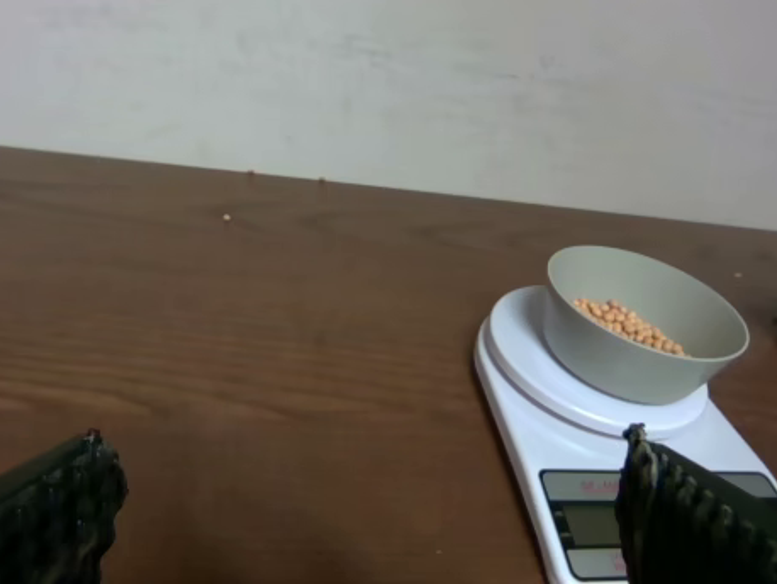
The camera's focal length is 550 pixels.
> Determine whether the scale seen at (562, 421) is within 200 mm of the end-effector fingertips.
no
> How far left/right must the TCP travel to sit in line with the bowl seen at (645, 374) in millimetres?
right by 145 mm
> Determine the axial distance between the fingertips and the bowl seen at (645, 374). Use millimetres.
roughly 173 mm
